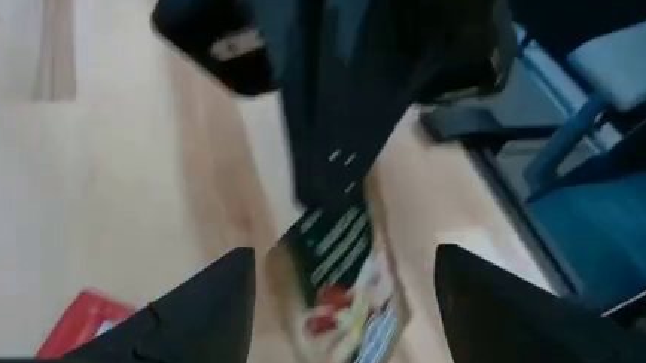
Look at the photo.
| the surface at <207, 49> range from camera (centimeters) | 21.2 |
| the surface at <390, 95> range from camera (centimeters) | 14.7 |
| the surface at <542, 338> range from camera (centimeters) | 6.8 |
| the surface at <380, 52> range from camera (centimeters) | 14.0 |
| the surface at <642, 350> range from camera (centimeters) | 6.2 |
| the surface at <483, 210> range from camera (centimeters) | 29.3 |
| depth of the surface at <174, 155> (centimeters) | 25.7 |
